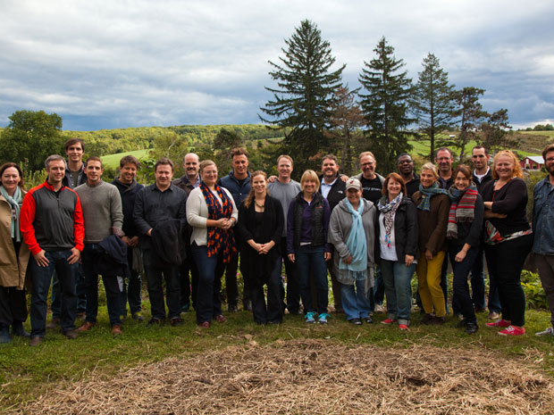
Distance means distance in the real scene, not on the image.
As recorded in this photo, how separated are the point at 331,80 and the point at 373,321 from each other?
3373 centimetres

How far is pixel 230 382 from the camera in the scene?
3.89 metres

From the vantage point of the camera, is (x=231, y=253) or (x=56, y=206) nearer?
(x=56, y=206)

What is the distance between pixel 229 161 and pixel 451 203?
40.0 metres

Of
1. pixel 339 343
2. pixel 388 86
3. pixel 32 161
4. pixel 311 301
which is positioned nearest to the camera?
pixel 339 343

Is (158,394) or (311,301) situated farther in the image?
(311,301)

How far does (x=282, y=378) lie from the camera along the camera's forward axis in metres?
3.95

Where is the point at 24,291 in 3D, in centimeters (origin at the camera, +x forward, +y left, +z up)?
(523, 317, -105)

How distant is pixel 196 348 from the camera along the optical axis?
490 cm

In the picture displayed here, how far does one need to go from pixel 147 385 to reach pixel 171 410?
56 centimetres

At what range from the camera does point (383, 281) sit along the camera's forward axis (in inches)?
231

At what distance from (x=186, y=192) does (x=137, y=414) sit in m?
3.25

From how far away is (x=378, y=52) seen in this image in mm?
39435

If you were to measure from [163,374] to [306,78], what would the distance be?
3471cm

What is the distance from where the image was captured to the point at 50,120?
58316 mm

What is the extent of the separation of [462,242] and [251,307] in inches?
128

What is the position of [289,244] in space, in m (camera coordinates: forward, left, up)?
(5.73, -0.18, -0.51)

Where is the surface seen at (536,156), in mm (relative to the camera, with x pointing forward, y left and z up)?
(67890, -42795, 8402)

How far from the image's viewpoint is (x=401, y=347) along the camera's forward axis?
15.7 ft

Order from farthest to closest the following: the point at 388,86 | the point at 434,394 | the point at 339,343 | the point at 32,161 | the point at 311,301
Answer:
1. the point at 32,161
2. the point at 388,86
3. the point at 311,301
4. the point at 339,343
5. the point at 434,394

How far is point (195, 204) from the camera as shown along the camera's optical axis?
5.51 metres

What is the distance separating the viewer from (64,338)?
16.9 ft
